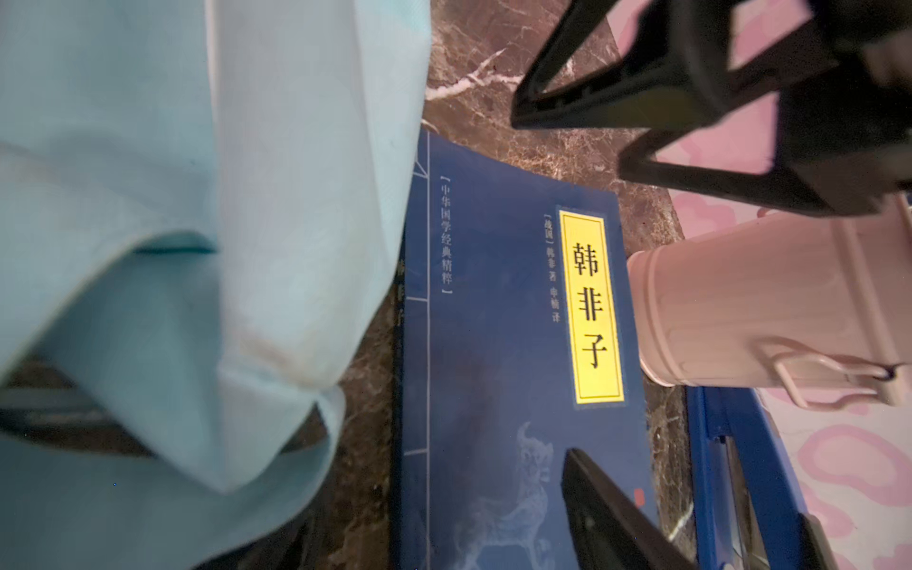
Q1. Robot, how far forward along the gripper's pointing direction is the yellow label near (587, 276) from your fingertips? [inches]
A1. About 3.4 inches.

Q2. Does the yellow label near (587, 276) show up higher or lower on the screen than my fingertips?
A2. In the image, the yellow label near (587, 276) appears higher than the fingertips.

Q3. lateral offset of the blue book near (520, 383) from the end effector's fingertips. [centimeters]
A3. Close to 3.3 centimeters to the right.

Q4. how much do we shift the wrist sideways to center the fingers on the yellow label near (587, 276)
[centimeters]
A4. Probably 7.6 centimeters to the right.

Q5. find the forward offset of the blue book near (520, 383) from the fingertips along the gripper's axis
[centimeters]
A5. That'd be 3.9 centimeters.

